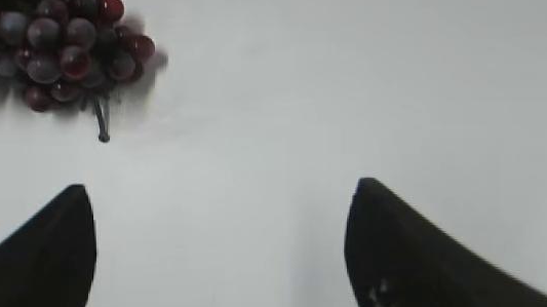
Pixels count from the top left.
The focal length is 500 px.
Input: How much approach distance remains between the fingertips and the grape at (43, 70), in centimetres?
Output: 15.3 centimetres.
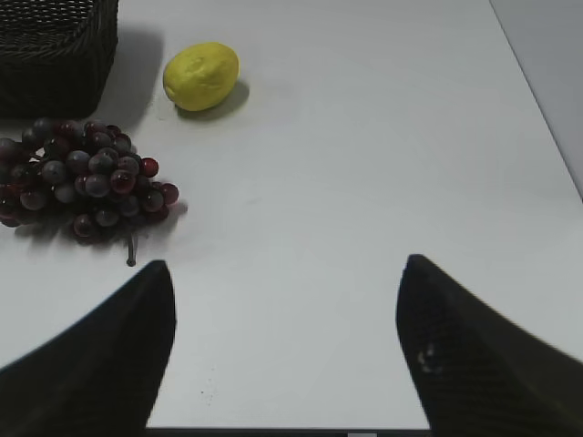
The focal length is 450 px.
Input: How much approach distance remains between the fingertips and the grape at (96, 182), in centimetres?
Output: 20.5 centimetres.
